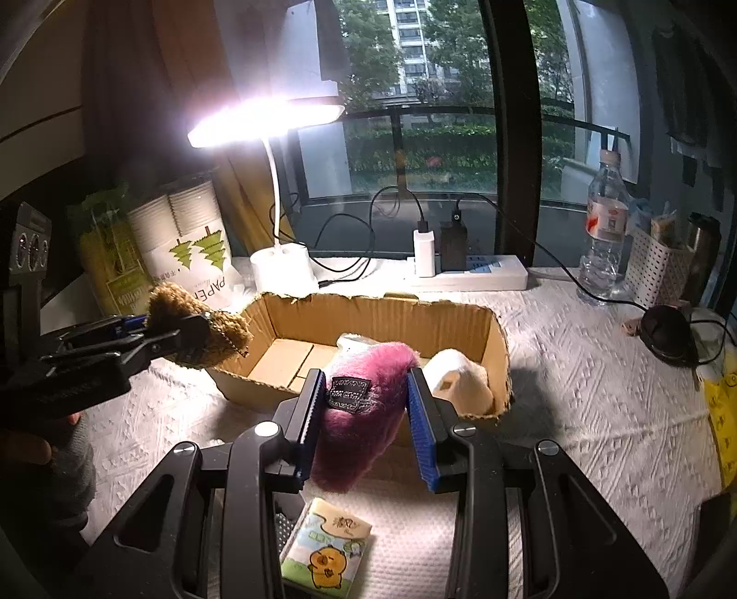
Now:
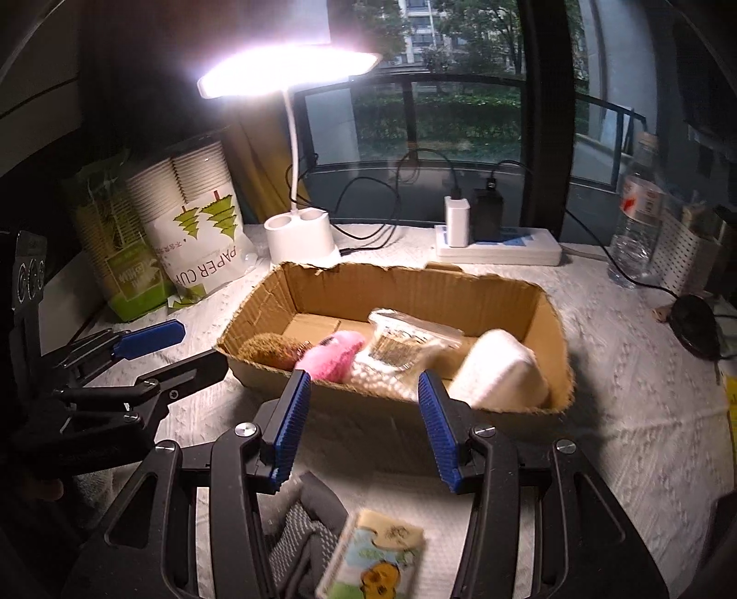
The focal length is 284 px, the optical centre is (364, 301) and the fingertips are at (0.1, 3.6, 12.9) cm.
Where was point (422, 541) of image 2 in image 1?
[370, 535]
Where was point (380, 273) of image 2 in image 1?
[345, 302]
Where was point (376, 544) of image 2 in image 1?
[324, 529]
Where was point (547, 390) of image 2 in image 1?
[491, 400]
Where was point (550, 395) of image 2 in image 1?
[494, 404]
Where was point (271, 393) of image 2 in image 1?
[253, 403]
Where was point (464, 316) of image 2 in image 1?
[422, 338]
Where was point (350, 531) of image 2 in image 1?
[303, 517]
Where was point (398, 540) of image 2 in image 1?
[345, 529]
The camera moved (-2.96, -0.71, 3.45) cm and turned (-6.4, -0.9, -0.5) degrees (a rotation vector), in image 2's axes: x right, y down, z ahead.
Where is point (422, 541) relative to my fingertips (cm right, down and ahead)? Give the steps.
Match in image 1: (370, 535)
Lens distortion: too large to triangulate
Estimated depth ≈ 12.5 cm
Right of the camera ≈ 3.6 cm
Down from the camera ≈ 14.7 cm
Offset = (right, down, depth) - fingertips = (3.6, 14.7, 12.5) - (0.1, 3.6, 12.9) = (3.5, 11.1, -0.4) cm
If I closed now, would that point be between the fingertips? no
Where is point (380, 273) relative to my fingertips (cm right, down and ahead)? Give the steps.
Match in image 1: (345, 302)
Lens distortion: small
With the camera's turn undone = (345, 302) rotated by (6.4, 0.9, 0.5) degrees = (350, 270)
Shift in x = 350 - 380 = -30 px
Pixels from centre = 350 - 364 = -14 px
Depth = (focal length × move right - pixels from centre × move ahead) / shift = (284 × (-2.96) - (-14) × 3.45) / (-30) = (-840.64 - (-48.3)) / (-30) = -792.34 / (-30) = 26.4 cm
Right of the camera = (x - centre x) × depth / focal length = (380 - 364) × 26.4 / 284 = 1.5 cm
Down from the camera = (y - centre y) × depth / focal length = (273 - 301) × 26.4 / 284 = -2.6 cm
Offset = (right, down, depth) - fingertips = (1.5, -2.6, 26.4) - (0.1, 3.6, 12.9) = (1.4, -6.2, 13.5) cm
If I closed now, would that point be between the fingertips? no
